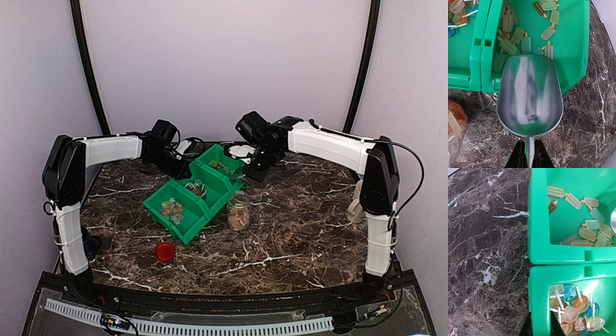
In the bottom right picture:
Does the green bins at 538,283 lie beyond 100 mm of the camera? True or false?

False.

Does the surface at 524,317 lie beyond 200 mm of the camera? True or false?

False.

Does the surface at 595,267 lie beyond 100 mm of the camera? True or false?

False.

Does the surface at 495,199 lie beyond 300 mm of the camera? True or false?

False.

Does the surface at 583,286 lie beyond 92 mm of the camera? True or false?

True.

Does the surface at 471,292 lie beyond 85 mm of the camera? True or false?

True.

